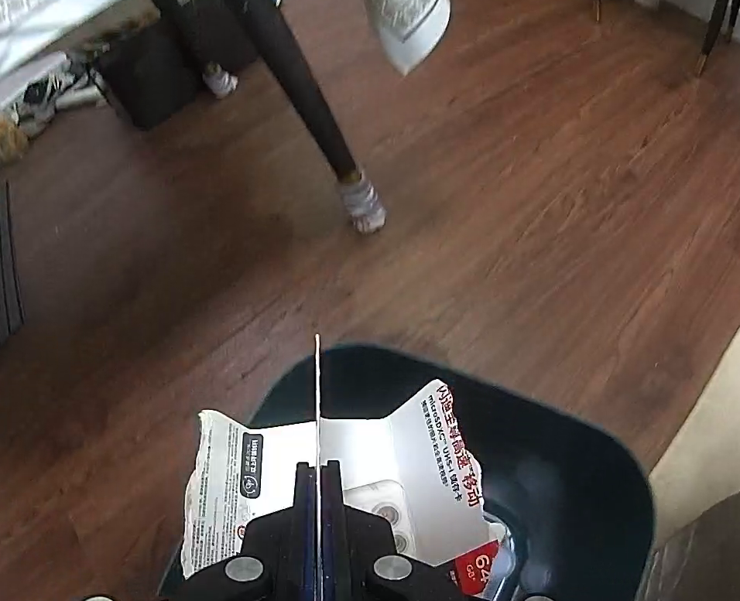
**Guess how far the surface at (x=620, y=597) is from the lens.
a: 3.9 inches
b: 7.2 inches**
b

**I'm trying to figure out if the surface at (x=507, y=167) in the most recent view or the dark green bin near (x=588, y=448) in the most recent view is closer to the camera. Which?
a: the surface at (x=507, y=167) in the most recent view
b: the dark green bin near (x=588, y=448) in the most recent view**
b

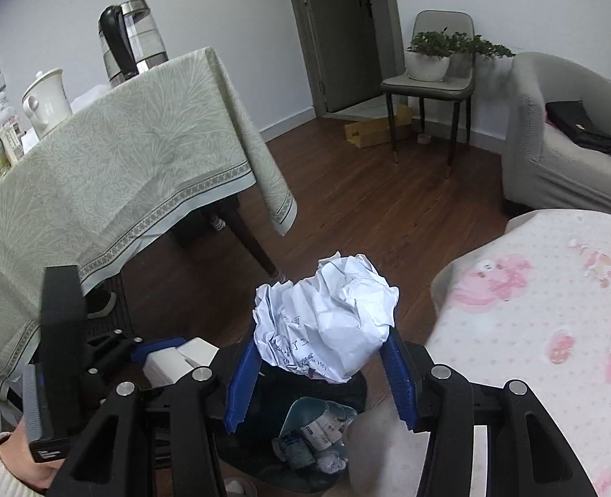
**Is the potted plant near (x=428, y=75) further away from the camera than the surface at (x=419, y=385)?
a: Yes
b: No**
a

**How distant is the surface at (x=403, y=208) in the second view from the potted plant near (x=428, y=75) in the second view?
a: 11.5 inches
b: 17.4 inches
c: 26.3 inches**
c

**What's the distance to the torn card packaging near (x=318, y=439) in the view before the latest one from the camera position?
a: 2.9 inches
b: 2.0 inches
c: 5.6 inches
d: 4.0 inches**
c

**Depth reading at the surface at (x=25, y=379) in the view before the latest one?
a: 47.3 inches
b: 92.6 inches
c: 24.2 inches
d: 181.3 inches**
c

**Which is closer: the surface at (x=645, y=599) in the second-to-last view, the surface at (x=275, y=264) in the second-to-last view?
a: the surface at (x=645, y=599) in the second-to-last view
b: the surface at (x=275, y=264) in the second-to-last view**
a

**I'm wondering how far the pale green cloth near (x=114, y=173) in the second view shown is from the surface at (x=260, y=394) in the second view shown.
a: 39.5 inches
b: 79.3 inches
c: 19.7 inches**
c

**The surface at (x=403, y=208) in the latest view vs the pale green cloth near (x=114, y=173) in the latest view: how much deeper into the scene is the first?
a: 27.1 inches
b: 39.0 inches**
a

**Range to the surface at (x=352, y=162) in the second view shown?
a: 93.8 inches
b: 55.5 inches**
b

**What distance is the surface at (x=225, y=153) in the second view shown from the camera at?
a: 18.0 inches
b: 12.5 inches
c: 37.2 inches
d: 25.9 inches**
a

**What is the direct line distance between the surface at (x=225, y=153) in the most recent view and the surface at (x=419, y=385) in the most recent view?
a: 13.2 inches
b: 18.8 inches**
b

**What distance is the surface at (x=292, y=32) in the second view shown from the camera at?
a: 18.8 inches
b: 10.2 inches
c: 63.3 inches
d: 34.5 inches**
c

